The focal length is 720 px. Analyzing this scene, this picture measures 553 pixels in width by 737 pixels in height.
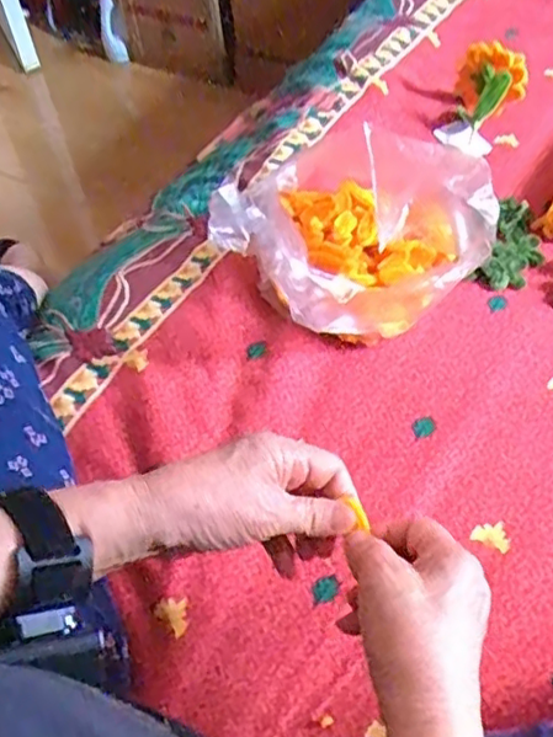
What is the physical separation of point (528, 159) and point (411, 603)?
0.581m

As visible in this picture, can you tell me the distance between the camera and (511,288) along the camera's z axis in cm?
64.2

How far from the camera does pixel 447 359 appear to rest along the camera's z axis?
60.2 cm

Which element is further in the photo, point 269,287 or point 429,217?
point 269,287

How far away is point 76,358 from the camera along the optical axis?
638 mm

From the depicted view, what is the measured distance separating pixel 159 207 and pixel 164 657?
0.508 m

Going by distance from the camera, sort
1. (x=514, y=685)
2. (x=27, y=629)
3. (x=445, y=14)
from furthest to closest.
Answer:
(x=445, y=14), (x=514, y=685), (x=27, y=629)

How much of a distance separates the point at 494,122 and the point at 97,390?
522 mm

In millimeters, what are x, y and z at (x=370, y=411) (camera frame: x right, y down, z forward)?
(75, 35, 581)

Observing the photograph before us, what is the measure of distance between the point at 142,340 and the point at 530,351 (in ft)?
1.091

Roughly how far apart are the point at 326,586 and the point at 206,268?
12.87 inches

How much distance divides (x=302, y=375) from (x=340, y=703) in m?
0.260

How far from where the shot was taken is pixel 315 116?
779mm

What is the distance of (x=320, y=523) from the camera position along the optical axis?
40.0 cm

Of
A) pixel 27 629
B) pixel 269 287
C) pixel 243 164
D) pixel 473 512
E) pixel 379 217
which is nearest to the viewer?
pixel 27 629

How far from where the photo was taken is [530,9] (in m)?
0.938

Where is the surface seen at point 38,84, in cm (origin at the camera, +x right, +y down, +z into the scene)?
(-72.0, -86.2, 222.6)

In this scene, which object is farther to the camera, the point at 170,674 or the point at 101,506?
the point at 170,674

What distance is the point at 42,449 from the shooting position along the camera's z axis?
54.1 centimetres

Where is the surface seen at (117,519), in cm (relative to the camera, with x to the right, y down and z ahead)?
(-7.8, 7.5, 35.7)

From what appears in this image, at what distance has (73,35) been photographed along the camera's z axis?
1648 millimetres

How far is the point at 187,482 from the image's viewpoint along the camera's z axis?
37.0cm

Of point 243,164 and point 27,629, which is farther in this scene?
point 243,164
